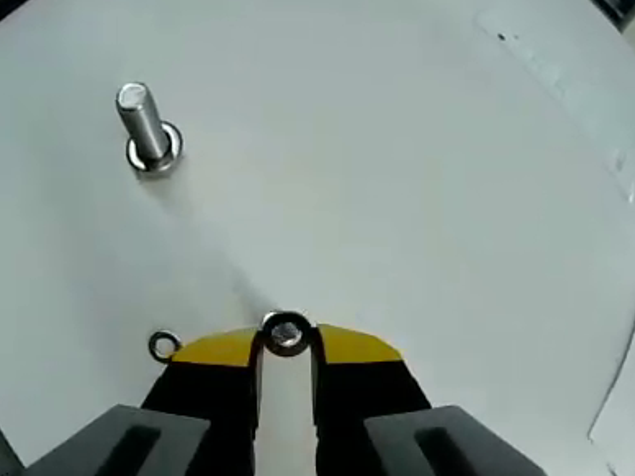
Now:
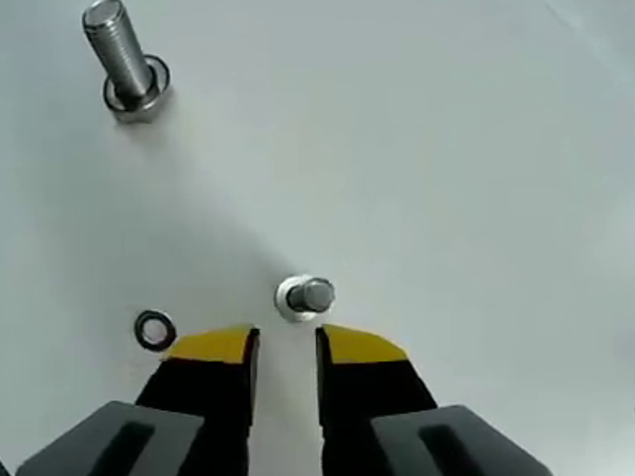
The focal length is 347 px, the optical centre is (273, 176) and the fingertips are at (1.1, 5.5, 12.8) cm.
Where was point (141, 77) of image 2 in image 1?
[159, 143]
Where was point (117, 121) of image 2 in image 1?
[136, 176]
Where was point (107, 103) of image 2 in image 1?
[128, 160]
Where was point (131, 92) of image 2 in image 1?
[151, 155]
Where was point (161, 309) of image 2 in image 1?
[170, 331]
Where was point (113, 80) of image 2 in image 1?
[135, 142]
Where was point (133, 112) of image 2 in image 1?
[151, 171]
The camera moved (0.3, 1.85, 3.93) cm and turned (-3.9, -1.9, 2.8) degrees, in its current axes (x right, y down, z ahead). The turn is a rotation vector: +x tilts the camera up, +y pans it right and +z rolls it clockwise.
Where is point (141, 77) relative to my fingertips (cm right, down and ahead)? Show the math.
Match in image 1: (159, 143)
Lens distortion: too large to triangulate
Depth by eye: about 14.9 cm
Right of the camera: about -6.2 cm
Down from the camera: about -4.6 cm
Offset = (right, down, depth) - fingertips = (-6.2, -4.6, 14.9) - (1.1, 5.5, 12.8) = (-7.3, -10.1, 2.1) cm
Between the fingers? no
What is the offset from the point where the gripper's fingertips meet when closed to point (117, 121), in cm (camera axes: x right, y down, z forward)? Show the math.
Match in image 1: (136, 176)
Lens distortion: too large to triangulate
Depth by eye: about 17.0 cm
Right of the camera: about -8.4 cm
Down from the camera: about -2.9 cm
Offset = (right, down, depth) - fingertips = (-8.4, -2.9, 17.0) - (1.1, 5.5, 12.8) = (-9.5, -8.4, 4.2) cm
Between the fingers? no
